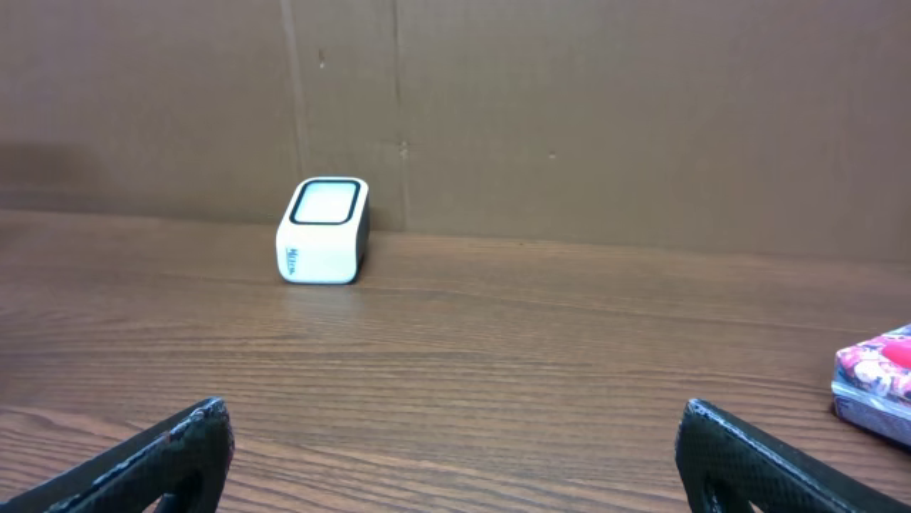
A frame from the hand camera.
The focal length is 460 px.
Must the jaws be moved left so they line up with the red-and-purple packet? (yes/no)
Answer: no
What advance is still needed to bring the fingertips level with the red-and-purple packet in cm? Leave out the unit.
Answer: 17.5
